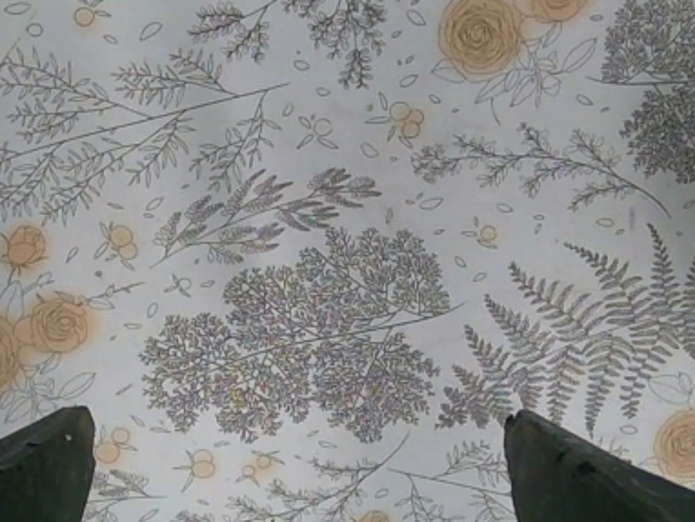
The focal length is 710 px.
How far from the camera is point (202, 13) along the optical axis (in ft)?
1.066

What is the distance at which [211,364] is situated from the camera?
33.9cm

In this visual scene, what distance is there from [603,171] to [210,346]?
20.9cm

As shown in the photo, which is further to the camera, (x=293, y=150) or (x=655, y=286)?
(x=655, y=286)

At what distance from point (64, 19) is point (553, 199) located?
0.241 metres

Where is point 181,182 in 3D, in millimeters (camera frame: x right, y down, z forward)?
(-77, -36, 330)

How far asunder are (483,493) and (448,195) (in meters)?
0.154

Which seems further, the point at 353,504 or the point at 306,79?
the point at 353,504

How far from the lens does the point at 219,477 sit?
0.345 metres

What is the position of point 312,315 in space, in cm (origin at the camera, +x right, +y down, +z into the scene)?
(-1.7, 2.7, 34.4)

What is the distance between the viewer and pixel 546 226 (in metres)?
0.355

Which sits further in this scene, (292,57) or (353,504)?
(353,504)

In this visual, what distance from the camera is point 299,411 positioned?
34.7 cm

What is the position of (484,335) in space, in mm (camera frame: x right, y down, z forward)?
(68, 38, 356)

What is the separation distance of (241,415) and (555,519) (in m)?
0.246

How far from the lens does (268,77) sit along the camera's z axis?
1.087 feet

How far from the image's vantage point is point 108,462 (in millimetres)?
337

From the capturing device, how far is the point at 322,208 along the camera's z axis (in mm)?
340

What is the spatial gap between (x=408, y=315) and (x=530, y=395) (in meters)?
0.077

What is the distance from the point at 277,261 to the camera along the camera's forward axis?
1.113 ft

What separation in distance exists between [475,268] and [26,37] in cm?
23.3
